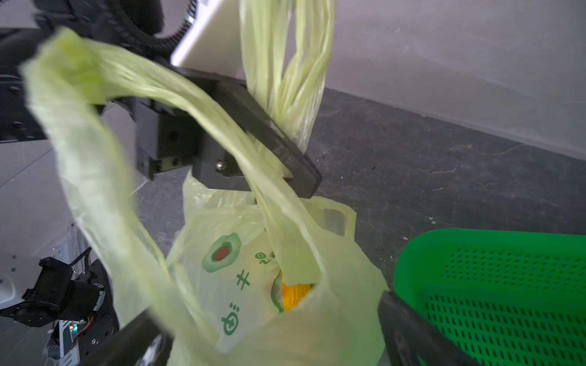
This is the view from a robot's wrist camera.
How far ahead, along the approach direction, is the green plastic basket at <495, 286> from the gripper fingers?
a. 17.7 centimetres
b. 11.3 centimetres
b
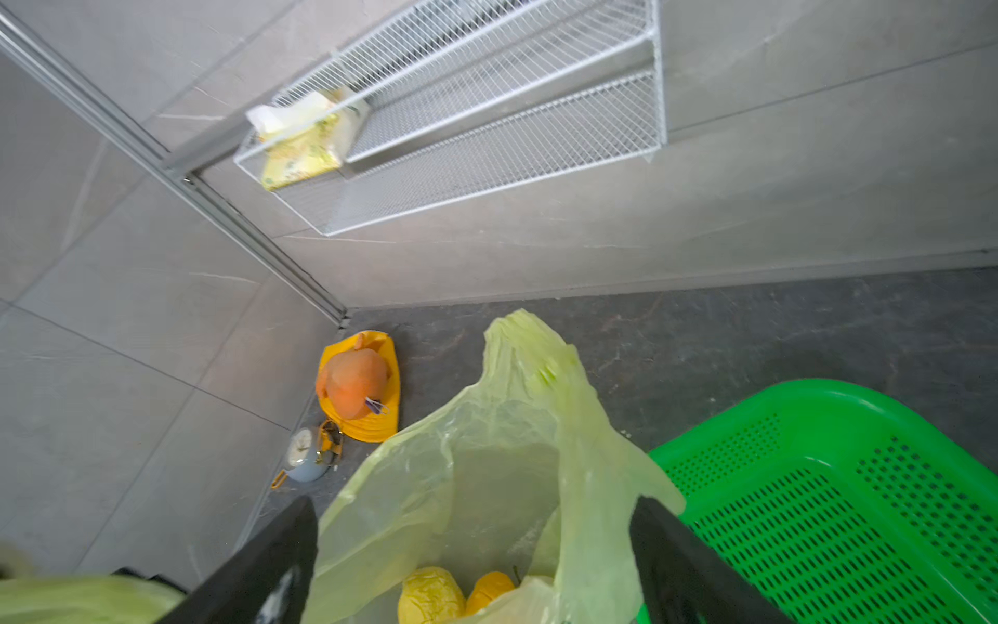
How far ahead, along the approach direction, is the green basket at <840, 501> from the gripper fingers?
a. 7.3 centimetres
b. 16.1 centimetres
b
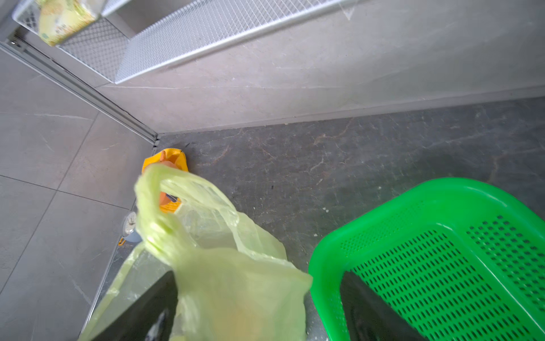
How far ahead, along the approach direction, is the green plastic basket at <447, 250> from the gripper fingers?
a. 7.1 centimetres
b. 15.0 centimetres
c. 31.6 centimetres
b
